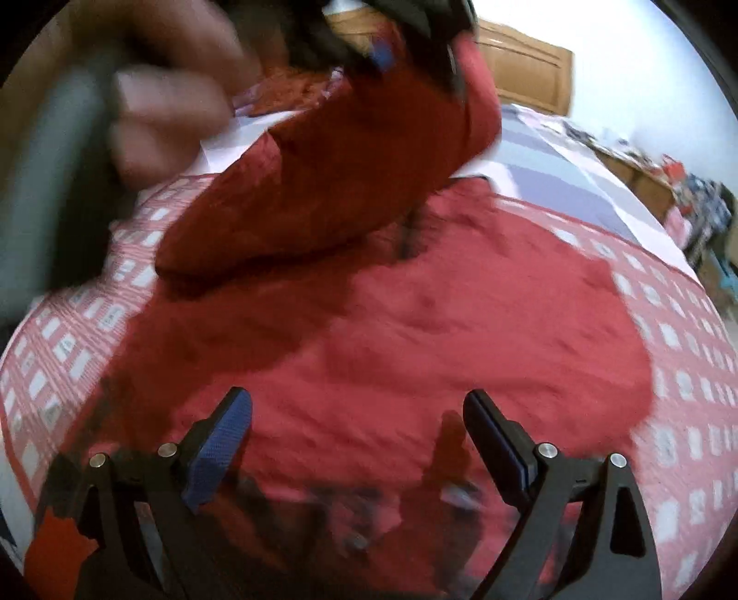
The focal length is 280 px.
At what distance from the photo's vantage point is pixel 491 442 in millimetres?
82

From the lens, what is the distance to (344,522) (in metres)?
0.111

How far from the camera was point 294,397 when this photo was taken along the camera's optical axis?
0.520ft

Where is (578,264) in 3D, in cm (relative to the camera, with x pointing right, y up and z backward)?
(23.0, 4.7, -23.0)

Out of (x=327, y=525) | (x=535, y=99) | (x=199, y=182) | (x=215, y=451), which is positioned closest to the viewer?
(x=215, y=451)

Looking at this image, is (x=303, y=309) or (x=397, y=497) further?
(x=303, y=309)

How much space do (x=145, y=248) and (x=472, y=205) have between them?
45.9cm

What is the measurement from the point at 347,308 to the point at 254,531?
0.158 metres

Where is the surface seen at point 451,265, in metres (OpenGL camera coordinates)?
(0.080, 0.039, -0.241)

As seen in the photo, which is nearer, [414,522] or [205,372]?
[414,522]

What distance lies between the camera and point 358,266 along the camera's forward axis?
0.234 m

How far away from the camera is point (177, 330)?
0.183m

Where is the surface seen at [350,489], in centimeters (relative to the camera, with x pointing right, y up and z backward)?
(-0.5, -9.2, -12.4)

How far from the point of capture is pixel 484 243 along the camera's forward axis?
0.261 m

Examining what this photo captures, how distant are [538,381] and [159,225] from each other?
1.788 feet

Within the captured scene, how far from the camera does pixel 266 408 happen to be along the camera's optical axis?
0.501 feet

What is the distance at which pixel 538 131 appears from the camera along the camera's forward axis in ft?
3.226

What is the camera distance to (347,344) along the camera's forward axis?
185 mm

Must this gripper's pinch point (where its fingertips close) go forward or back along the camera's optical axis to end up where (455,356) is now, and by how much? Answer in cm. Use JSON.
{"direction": "forward", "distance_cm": 4.9}

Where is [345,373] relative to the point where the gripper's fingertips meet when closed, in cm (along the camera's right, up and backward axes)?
(-1.0, -0.3, -4.1)

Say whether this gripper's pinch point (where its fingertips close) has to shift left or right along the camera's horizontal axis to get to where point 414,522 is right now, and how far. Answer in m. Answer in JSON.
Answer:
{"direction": "right", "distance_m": 0.026}

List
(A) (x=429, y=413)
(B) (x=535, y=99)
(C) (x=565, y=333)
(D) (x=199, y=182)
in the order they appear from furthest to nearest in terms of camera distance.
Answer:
(B) (x=535, y=99)
(D) (x=199, y=182)
(C) (x=565, y=333)
(A) (x=429, y=413)

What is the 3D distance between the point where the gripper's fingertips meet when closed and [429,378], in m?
0.057

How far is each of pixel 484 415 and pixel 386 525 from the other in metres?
0.079

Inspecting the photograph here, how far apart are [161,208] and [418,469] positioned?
1.904ft

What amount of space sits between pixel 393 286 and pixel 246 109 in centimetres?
151.7
